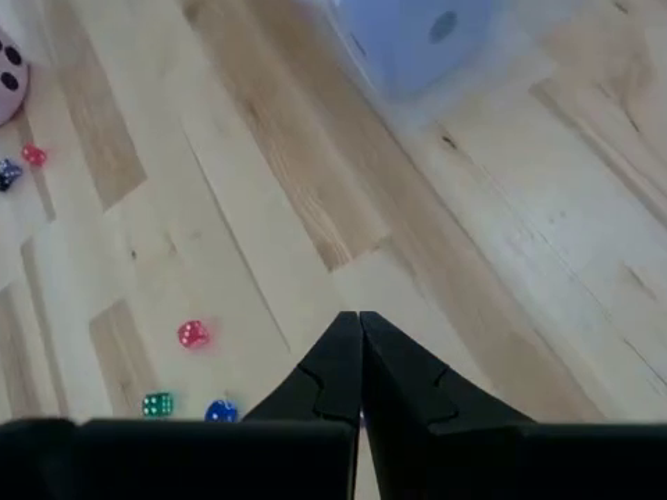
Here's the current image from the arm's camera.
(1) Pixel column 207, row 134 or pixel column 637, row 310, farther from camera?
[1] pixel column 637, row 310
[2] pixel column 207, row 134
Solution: 2
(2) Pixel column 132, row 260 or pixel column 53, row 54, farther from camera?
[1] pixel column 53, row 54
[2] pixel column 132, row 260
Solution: 1
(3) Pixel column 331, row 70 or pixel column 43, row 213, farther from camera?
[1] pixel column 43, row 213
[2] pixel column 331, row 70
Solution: 1
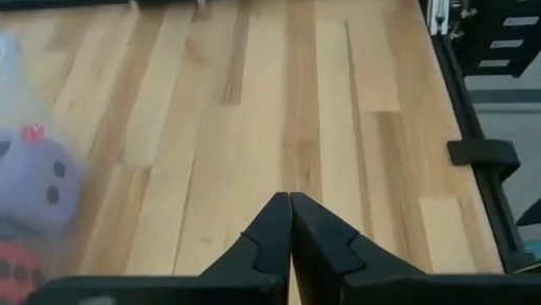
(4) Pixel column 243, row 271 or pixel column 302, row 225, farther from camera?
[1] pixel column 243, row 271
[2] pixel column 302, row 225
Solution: 2
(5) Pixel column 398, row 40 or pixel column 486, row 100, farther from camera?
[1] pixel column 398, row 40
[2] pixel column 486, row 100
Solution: 2
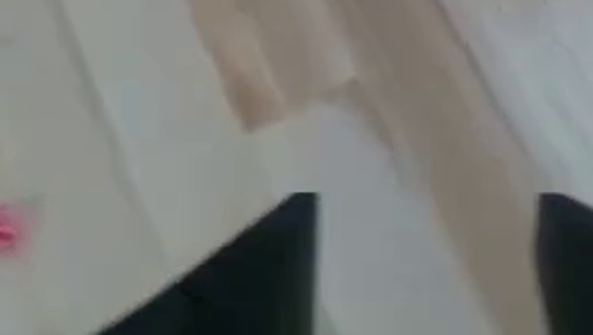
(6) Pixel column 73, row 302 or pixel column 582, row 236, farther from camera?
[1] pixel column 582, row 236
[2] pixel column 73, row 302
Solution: 2
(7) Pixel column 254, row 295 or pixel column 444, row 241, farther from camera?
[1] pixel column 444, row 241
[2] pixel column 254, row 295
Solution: 1
